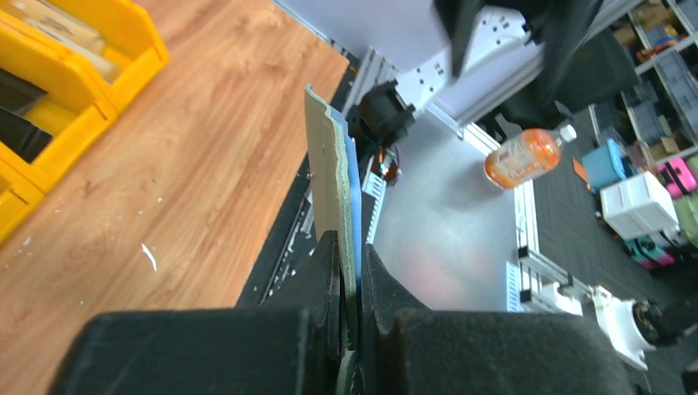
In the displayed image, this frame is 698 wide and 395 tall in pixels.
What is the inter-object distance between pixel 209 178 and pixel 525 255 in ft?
2.230

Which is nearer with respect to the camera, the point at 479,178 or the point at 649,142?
the point at 479,178

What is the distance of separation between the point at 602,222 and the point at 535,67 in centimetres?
348.1

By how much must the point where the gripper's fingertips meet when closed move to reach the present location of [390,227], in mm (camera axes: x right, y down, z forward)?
(62, 27, 472)

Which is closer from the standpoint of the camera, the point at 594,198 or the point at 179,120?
the point at 179,120

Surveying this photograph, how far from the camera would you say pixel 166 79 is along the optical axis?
0.497m

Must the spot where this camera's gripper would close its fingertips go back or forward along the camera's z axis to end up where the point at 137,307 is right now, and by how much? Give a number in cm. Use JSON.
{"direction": "forward", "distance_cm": 22.0}

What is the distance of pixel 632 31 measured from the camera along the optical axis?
4.863m

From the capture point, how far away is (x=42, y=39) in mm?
350

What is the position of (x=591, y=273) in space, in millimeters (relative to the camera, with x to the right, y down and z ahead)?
(1937, 594, 2887)

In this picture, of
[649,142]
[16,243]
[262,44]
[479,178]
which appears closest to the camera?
[16,243]

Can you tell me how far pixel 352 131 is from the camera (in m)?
0.608

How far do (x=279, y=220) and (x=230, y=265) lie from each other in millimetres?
99

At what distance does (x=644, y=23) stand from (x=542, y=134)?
5753 millimetres

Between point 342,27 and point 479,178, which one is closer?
point 342,27

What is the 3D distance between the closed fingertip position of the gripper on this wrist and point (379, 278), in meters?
0.051

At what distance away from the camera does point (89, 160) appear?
40.1cm

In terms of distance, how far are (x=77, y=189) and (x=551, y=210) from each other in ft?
10.531

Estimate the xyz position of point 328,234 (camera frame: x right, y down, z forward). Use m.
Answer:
(-0.010, 0.013, 0.138)

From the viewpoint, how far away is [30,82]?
0.378 metres

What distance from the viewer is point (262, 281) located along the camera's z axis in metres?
0.460

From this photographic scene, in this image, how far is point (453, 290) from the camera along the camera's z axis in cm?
64.3

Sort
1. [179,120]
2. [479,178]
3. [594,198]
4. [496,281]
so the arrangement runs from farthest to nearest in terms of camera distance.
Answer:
[594,198] > [479,178] > [496,281] > [179,120]

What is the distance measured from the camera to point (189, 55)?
1.758ft

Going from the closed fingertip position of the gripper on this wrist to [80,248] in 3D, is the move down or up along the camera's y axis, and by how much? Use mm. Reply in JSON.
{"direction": "down", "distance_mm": 31}

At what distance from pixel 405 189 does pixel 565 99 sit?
199.6cm

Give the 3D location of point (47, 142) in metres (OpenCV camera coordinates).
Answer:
(-0.312, -0.059, 0.356)
